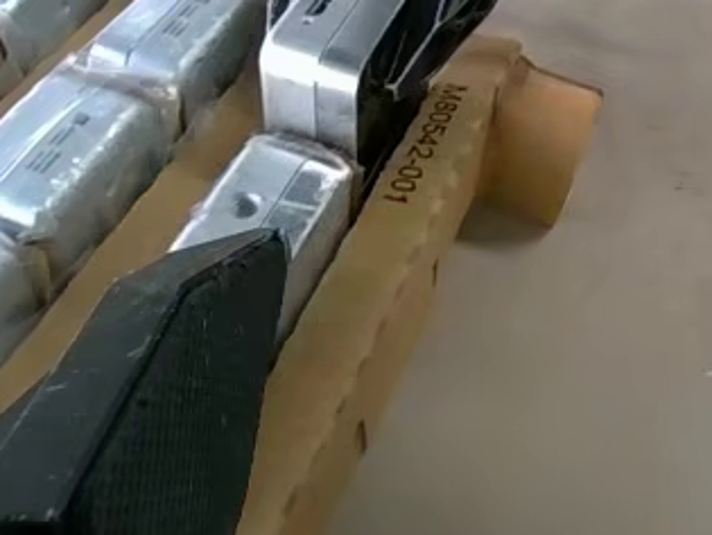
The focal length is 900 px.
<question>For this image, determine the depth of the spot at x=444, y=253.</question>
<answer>22.0cm.</answer>
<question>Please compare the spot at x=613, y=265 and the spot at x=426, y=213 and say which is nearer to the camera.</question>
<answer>The spot at x=426, y=213.</answer>
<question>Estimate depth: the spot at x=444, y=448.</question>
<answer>19.7cm.</answer>
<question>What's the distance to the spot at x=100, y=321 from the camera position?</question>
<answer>7.9cm.</answer>
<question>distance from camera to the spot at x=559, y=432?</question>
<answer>20.0cm.</answer>
